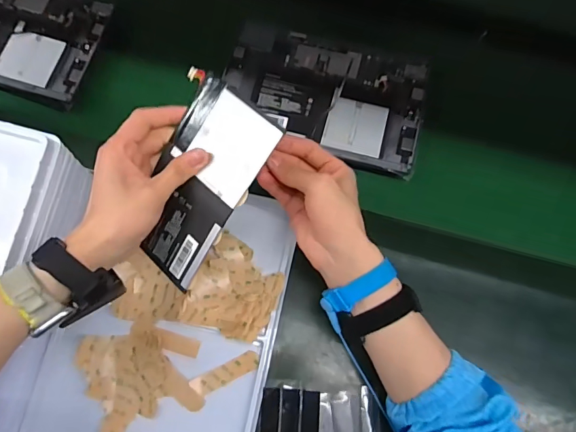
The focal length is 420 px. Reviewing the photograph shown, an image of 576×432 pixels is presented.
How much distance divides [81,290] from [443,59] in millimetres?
588

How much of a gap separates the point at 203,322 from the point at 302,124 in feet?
0.881

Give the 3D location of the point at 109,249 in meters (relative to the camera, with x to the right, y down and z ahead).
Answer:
(-0.149, 0.029, 0.345)

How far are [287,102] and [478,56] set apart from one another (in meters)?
0.296

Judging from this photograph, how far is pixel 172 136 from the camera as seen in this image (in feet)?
1.270

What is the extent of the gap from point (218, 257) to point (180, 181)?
14.1cm

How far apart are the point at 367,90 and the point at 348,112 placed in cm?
3.9

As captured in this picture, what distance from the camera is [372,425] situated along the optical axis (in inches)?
16.54

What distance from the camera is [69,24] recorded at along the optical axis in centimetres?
57.3

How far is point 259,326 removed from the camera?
0.455 metres

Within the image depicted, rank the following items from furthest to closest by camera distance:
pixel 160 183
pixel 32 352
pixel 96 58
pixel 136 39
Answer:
pixel 136 39, pixel 96 58, pixel 32 352, pixel 160 183

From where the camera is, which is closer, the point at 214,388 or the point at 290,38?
the point at 214,388

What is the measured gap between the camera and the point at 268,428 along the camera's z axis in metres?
0.436

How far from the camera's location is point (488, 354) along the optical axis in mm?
477

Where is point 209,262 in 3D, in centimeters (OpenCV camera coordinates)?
(-9.0, 5.4, 47.3)

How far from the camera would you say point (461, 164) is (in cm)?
62.7

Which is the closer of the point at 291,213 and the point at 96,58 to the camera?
the point at 291,213

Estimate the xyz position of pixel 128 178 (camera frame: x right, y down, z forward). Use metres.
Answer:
(-0.134, -0.030, 0.351)

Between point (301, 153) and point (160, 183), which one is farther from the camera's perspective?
point (301, 153)

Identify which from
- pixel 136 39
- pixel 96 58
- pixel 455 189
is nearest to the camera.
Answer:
pixel 96 58

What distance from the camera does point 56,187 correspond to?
0.423 meters

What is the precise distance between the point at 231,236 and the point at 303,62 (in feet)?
0.834

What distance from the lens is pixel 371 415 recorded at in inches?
16.70
